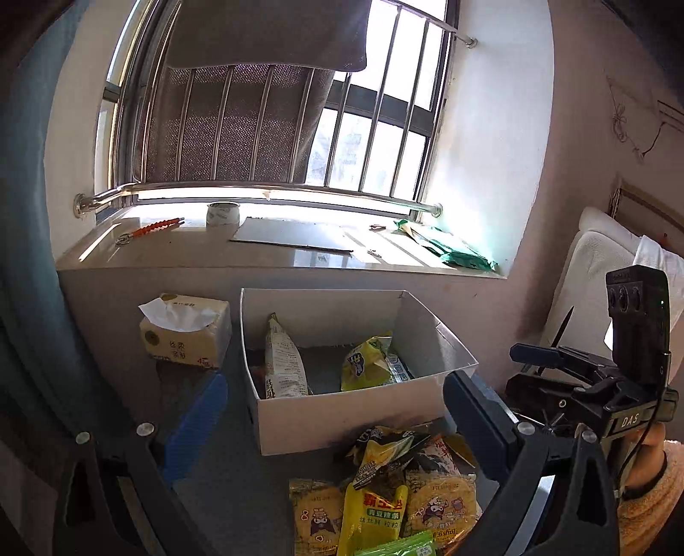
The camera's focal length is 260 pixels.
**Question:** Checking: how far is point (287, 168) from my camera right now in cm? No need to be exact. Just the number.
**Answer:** 78

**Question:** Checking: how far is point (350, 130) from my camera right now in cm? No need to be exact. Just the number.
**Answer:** 77

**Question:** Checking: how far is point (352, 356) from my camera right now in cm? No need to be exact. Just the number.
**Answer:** 40

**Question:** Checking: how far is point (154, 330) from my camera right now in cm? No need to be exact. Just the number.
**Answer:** 32

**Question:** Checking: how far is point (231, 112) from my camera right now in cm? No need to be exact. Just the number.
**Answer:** 62

